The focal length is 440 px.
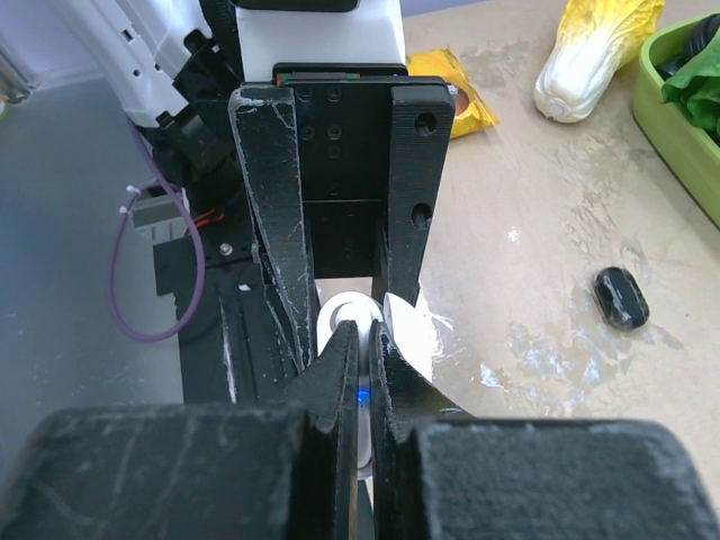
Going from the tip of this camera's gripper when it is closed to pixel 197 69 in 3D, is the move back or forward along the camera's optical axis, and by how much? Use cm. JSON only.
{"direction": "forward", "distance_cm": 11.2}

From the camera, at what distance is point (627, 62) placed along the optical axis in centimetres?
55.7

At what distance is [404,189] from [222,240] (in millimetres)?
377

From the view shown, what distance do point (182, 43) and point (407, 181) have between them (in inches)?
7.42

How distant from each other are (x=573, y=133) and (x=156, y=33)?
1.609 feet

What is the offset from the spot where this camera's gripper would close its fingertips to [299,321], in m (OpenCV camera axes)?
(-0.023, -0.002, 0.009)

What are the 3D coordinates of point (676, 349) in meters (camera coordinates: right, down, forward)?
(0.306, 0.072, 0.434)

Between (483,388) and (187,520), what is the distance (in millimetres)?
425

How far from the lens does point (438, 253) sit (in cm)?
49.1

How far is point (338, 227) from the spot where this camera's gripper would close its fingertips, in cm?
5.9

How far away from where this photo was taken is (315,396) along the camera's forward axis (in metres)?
0.083

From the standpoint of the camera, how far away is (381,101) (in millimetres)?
155

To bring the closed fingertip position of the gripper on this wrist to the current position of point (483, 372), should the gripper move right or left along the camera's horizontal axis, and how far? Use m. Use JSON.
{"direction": "right", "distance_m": 0.113}

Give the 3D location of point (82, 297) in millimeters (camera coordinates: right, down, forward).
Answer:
(-311, 23, 476)

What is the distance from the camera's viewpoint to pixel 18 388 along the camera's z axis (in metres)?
0.434

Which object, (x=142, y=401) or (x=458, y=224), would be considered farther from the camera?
(x=458, y=224)

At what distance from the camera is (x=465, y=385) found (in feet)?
1.402

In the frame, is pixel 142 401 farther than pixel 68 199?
No

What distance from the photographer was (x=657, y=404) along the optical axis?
413mm

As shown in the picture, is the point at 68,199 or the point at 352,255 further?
the point at 68,199

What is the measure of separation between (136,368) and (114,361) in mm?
26

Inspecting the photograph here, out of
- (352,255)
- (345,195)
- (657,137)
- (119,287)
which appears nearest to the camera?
(345,195)

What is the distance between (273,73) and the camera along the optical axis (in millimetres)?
155

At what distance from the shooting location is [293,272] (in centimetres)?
15.9

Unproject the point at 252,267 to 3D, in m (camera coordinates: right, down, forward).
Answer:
(-0.128, -0.011, 0.486)

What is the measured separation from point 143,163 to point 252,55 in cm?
47.4

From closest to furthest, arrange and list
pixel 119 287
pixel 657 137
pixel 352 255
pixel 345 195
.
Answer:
pixel 345 195 → pixel 352 255 → pixel 119 287 → pixel 657 137
